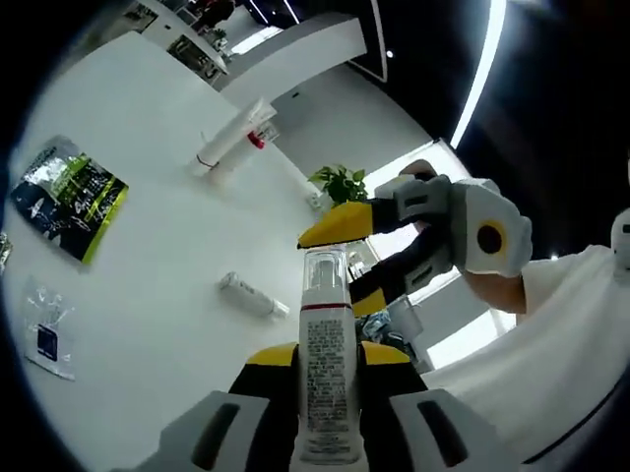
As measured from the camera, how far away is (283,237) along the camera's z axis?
55.6cm

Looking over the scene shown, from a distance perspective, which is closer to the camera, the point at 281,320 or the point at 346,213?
the point at 346,213

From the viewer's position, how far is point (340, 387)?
78 millimetres

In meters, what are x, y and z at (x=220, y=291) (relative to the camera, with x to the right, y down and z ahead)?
(-0.138, 0.056, 0.247)

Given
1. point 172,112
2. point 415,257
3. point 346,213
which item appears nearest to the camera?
point 346,213

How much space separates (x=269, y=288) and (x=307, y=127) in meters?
3.086

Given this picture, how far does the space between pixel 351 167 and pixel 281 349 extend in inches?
110.76

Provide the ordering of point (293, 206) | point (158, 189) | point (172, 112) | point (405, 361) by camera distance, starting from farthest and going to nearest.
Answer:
point (293, 206) > point (172, 112) > point (158, 189) > point (405, 361)

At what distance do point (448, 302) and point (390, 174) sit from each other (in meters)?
1.823

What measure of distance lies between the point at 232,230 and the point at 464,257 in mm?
350

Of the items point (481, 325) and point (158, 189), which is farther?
point (481, 325)

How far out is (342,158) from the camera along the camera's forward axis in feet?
8.724

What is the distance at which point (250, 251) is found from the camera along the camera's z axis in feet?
1.209

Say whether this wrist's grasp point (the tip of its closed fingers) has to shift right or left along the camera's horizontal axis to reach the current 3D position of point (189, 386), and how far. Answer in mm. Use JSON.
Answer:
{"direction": "left", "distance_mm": 123}

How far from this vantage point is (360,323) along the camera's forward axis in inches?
64.46

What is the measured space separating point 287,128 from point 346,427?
11.333 ft

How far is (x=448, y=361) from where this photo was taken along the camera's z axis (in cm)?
214.7

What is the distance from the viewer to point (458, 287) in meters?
2.226

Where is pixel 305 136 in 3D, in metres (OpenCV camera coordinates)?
(-0.279, -1.692, 2.771)

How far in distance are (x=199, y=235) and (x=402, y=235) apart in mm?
2536

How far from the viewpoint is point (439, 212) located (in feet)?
0.480

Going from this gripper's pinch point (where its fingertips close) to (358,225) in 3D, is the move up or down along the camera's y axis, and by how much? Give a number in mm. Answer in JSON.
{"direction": "up", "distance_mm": 65}

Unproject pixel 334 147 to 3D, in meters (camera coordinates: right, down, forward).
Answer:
(0.139, -1.429, 2.681)

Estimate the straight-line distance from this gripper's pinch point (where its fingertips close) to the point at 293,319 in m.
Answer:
0.269

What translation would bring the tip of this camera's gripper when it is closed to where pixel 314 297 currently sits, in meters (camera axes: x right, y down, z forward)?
(-0.003, -0.025, -0.015)

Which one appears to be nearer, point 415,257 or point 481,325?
point 415,257

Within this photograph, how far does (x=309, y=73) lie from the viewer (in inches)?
81.57
